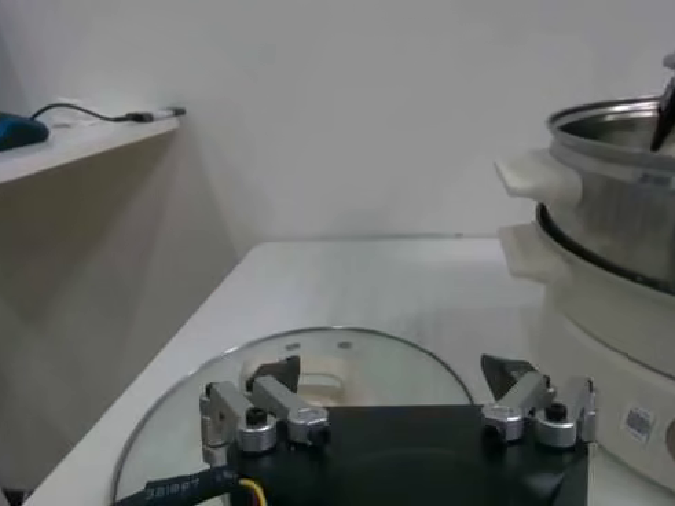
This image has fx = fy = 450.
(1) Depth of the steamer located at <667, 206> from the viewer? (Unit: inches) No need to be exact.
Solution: 8
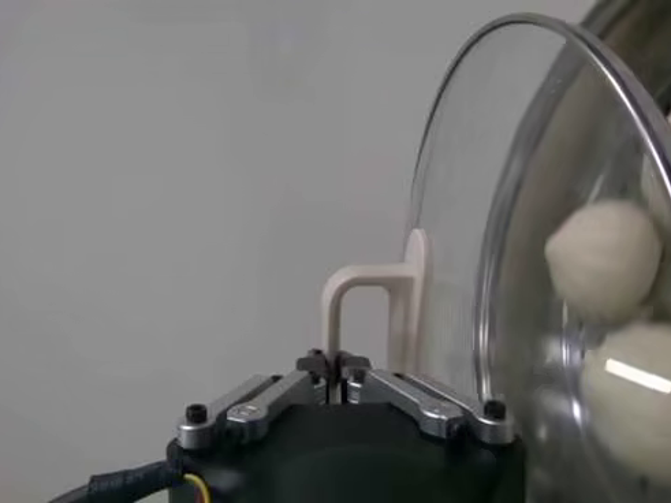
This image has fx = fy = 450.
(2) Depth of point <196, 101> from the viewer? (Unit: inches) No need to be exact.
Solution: 22
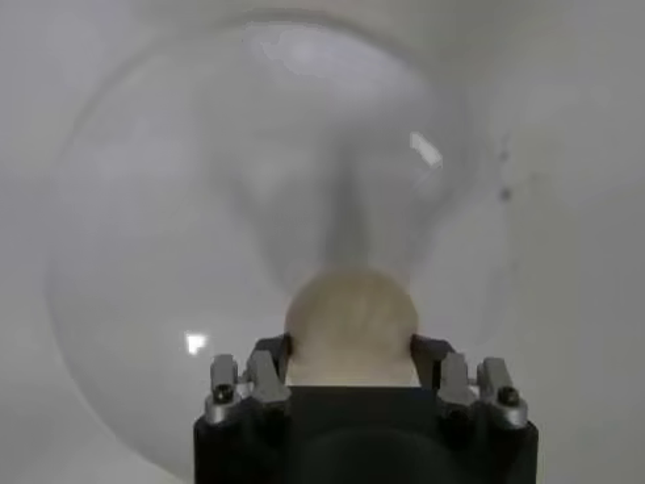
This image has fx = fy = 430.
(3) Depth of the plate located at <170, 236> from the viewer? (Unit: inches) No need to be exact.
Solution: 12
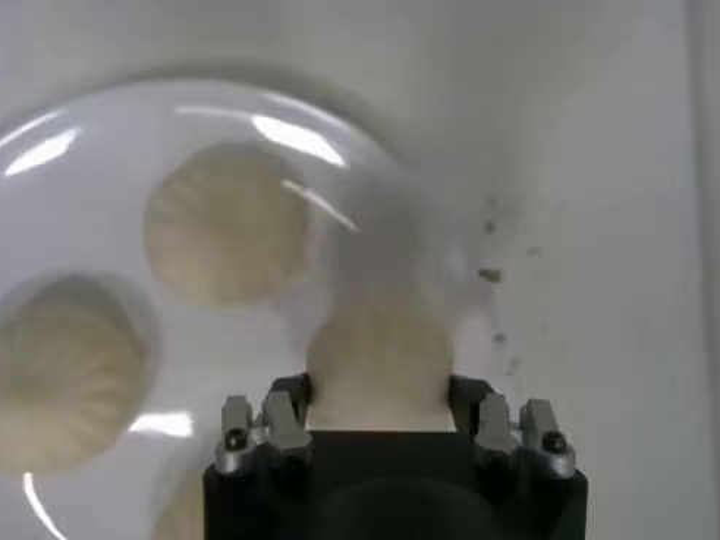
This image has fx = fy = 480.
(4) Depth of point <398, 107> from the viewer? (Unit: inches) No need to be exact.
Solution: 14
